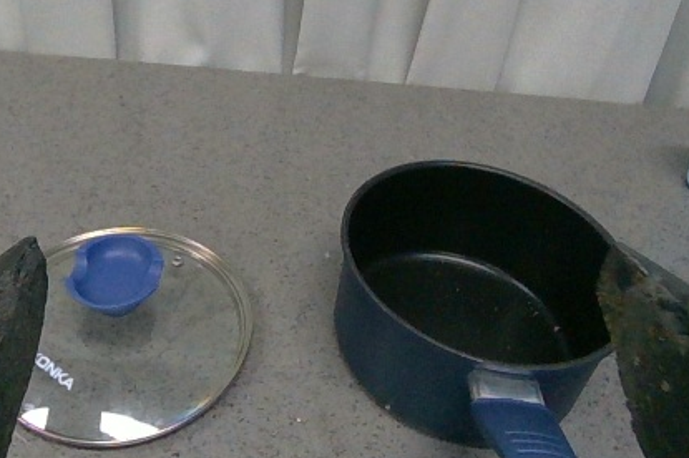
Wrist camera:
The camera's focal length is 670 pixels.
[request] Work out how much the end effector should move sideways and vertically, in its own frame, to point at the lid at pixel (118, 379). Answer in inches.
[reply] 4 inches to the left, 10 inches down
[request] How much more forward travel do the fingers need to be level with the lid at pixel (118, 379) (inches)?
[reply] approximately 8 inches
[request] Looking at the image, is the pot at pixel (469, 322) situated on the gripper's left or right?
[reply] right
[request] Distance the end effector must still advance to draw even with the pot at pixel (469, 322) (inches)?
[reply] approximately 10 inches
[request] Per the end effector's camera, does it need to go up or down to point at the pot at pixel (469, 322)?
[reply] down
